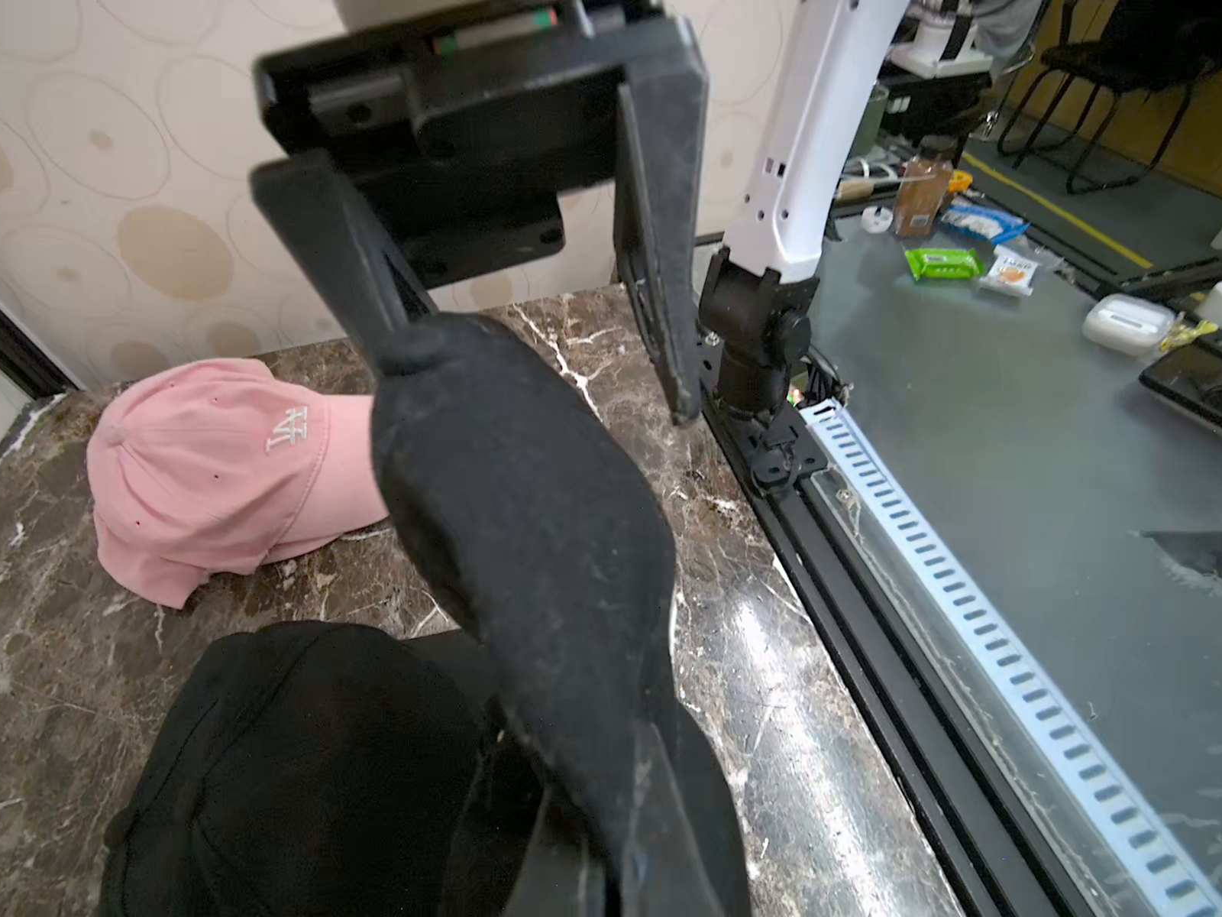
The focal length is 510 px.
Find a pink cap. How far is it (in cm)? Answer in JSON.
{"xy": [227, 460], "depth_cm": 41.1}
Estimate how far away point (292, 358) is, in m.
0.604
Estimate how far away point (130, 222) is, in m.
0.552
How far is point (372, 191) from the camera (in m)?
0.139
